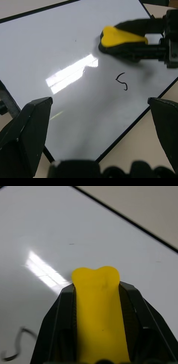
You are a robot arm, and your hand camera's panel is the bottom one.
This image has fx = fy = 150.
Input: Estimate how far from the lens the point at column 126, row 332 is. [m] Leave out the unit.
Output: 0.078
Input: i need the depth for the point at column 111, row 286
[m] Leave out the unit.
Output: 0.096
Input: the eraser located at column 98, row 308 further than 0.19 m from cam
Output: Nope.
Input: Length of the straight line joining the point at column 100, row 205 and the point at column 104, row 267? [m] Leave out the unit.
Output: 0.085
Input: Is it the point at column 143, row 325 or the point at column 85, row 270 that's closer to the camera?
Output: point at column 143, row 325
Input: How far is the point at column 104, row 267 from where the picture was taken? [m] Leave out the unit.
Output: 0.103
